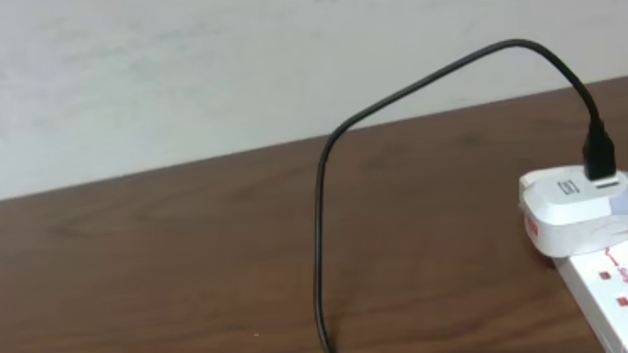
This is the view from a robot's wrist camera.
Input: Does pixel (222, 5) or pixel (205, 295) sit farther from the camera?
Output: pixel (222, 5)
Input: How far is pixel (211, 347) located from pixel (34, 239), in centimeters? Round it. Number only.
Output: 31
Input: is pixel (181, 181) behind pixel (416, 348) depth-wise
Output: yes
Input: Is pixel (34, 239) or is pixel (353, 195) the farther one from the camera?
Output: pixel (34, 239)
Input: From the viewpoint of this shot, is pixel (211, 347) under 60cm away?
Output: yes
Input: Please estimate how far pixel (416, 348) lies from pixel (205, 295). I need it in centimeters. Round it. Number only.
Output: 17
Input: How distant is pixel (222, 5) from pixel (353, 195), in centimeters? Round it. Number only.
Output: 24
